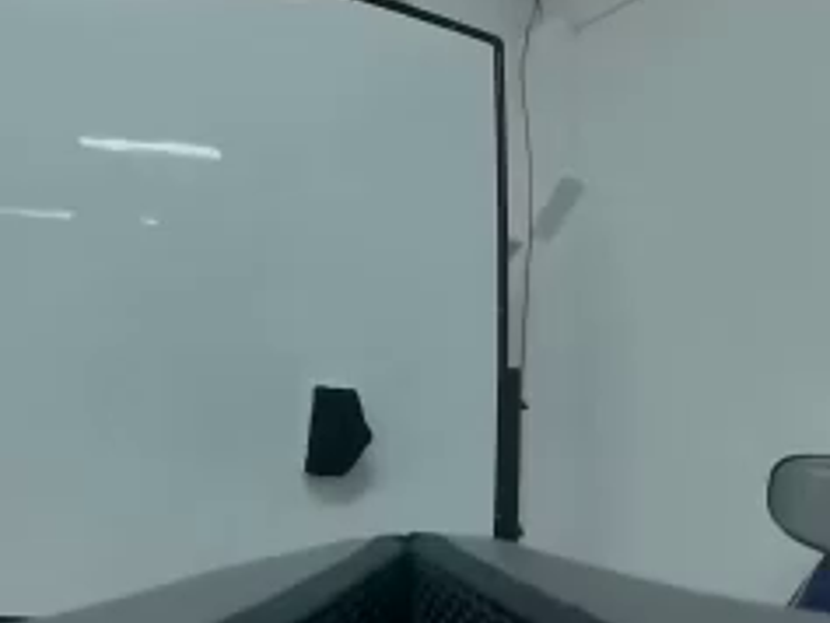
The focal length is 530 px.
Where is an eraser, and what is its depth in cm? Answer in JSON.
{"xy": [337, 428], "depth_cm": 63.3}
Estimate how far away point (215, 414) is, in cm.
59.3
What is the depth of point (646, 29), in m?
1.316
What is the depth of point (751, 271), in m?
1.056
